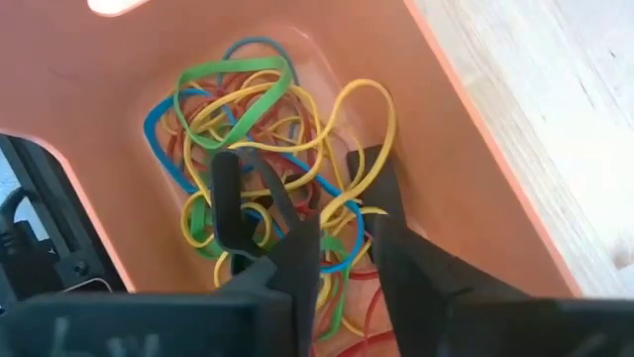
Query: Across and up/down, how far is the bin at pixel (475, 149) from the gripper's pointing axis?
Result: You'd move 4.2 cm to the right and 2.8 cm up.
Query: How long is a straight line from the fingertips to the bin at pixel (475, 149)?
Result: I'd put it at 5.1 cm.
